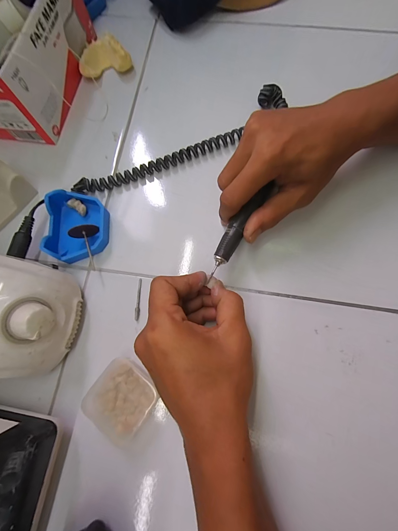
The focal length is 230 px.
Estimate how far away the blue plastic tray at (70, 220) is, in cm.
26.2
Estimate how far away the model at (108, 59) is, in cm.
32.6
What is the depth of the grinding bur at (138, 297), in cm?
25.0
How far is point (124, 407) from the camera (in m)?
0.21
